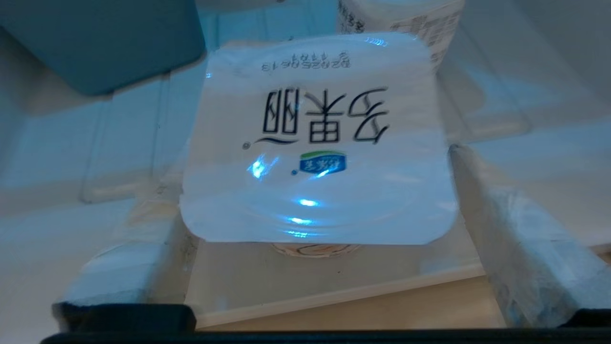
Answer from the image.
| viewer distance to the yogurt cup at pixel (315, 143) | 80 millimetres |
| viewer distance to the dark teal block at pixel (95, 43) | 151 millimetres |
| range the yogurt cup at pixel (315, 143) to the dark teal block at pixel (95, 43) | 139 millimetres |
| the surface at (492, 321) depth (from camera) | 157 millimetres |
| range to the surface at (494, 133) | 149 millimetres |
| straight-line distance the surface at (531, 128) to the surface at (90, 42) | 218 millimetres |
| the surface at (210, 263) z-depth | 130 millimetres |
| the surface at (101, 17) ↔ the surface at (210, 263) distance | 123 millimetres |
